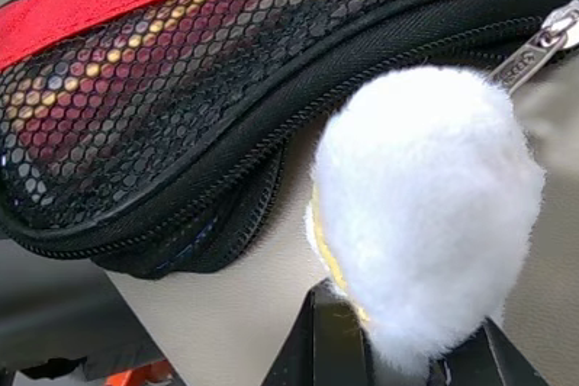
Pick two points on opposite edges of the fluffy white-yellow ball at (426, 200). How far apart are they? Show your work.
True size: about 3.2 cm
Endpoints: (356, 93), (499, 310)
Size in pixels = sqrt((499 - 356)^2 + (310 - 93)^2) = 260 px
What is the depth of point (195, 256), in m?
0.142
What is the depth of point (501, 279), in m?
0.068
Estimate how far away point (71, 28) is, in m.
0.169
